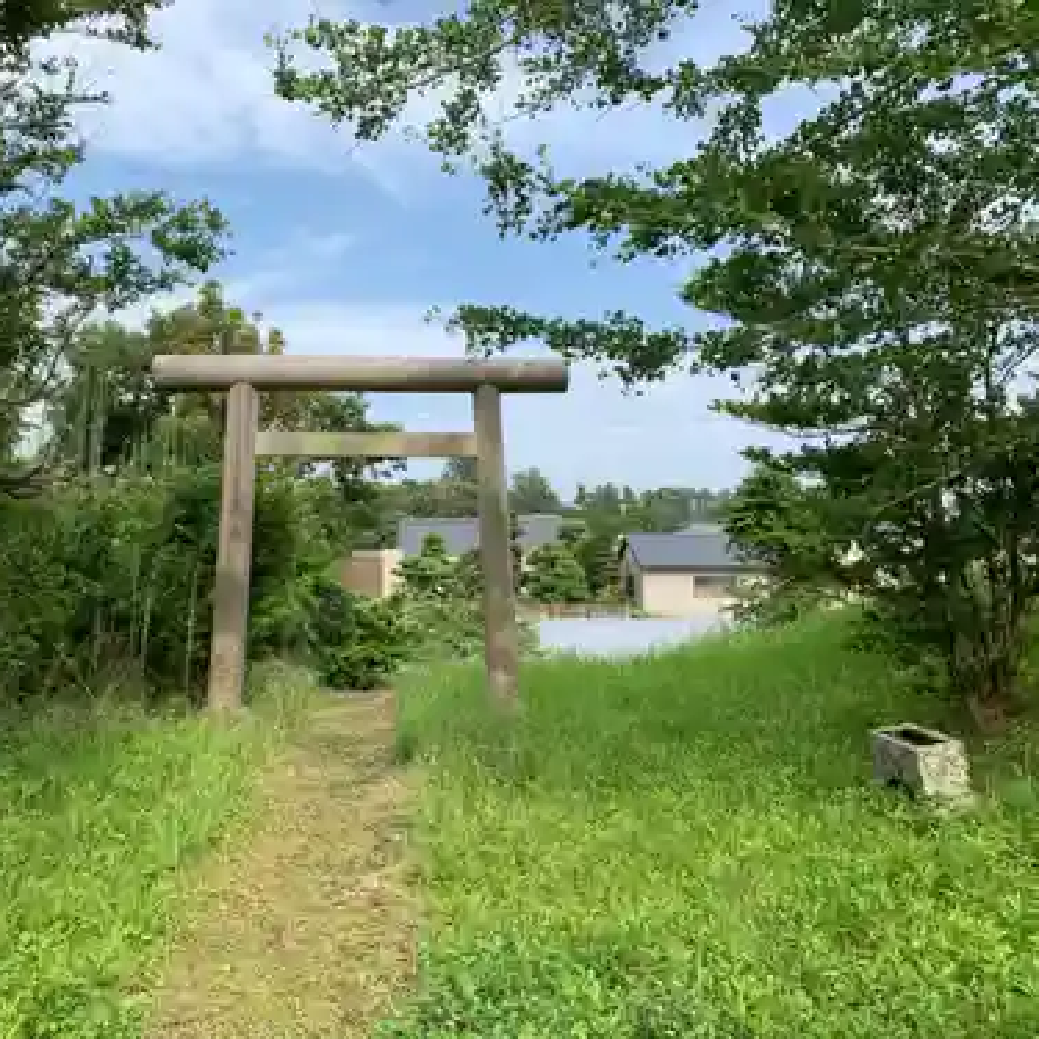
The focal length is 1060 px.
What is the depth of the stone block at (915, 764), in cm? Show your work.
Edge pixels: (869, 748), (971, 778)
Physical span ≈ 37.7 cm
Span in the image = √((971 - 869)² + (778 - 748)²) = 106 px
Distance = focal length × physical span / span in the image = 1060 × 37.7 / 106 = 377.0 cm
